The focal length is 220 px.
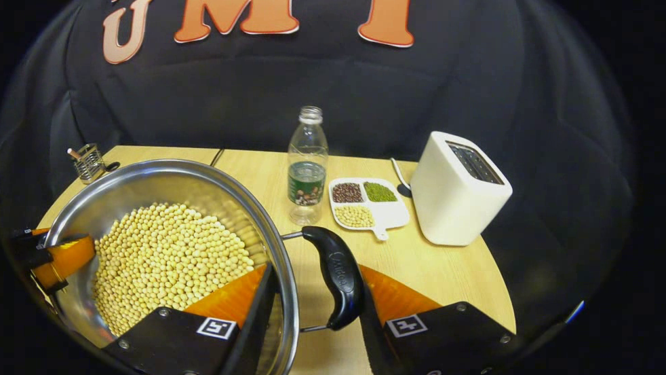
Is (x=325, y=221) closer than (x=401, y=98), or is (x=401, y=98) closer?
(x=325, y=221)

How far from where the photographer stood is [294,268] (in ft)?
1.05

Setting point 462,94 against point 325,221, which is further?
point 462,94

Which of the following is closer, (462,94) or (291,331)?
(291,331)

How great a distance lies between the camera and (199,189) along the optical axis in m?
0.18

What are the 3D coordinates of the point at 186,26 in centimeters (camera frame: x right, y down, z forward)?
(-38.5, -49.3, 32.9)

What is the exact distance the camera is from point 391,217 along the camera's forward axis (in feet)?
1.37

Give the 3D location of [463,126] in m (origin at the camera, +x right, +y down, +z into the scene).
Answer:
(0.466, -0.228, 0.642)

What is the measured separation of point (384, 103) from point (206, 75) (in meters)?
0.53

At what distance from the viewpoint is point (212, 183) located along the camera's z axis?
0.571ft

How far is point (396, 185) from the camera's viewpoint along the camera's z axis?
537 mm

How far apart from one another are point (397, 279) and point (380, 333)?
0.904 ft

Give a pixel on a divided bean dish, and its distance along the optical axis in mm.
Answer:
[368,201], 445 mm

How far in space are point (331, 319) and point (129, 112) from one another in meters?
0.87

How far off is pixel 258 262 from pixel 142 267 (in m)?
0.12

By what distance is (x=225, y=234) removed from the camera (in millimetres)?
186

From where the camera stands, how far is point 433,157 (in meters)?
0.41

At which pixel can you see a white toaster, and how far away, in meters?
(460, 191), 0.301 meters

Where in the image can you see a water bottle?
(307, 165)

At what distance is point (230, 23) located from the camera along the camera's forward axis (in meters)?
0.36
